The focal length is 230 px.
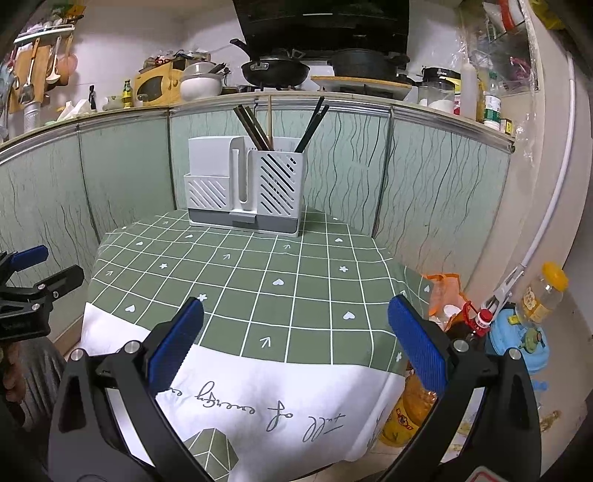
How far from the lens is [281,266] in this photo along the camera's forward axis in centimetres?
35.5

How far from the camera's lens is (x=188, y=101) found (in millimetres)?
750

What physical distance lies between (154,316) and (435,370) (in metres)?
0.297

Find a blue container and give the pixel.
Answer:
(519, 333)

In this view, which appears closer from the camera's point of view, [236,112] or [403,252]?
[236,112]

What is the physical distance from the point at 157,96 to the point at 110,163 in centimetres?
61.8

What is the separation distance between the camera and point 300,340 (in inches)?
9.33

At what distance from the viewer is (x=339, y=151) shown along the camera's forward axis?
667 millimetres

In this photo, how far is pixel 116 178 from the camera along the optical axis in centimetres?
65.0

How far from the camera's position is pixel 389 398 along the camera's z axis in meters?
0.225

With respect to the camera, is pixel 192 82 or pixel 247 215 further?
pixel 192 82

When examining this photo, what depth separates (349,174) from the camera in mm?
687

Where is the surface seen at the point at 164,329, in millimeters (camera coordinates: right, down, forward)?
(-54, 38, 78)

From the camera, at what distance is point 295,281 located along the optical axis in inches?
12.87

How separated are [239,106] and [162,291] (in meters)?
0.308

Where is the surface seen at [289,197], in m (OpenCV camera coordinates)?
(-0.009, -0.072, 0.406)

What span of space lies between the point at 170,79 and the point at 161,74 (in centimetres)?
9.0

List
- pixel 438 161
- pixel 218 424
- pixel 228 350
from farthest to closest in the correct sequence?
1. pixel 438 161
2. pixel 228 350
3. pixel 218 424
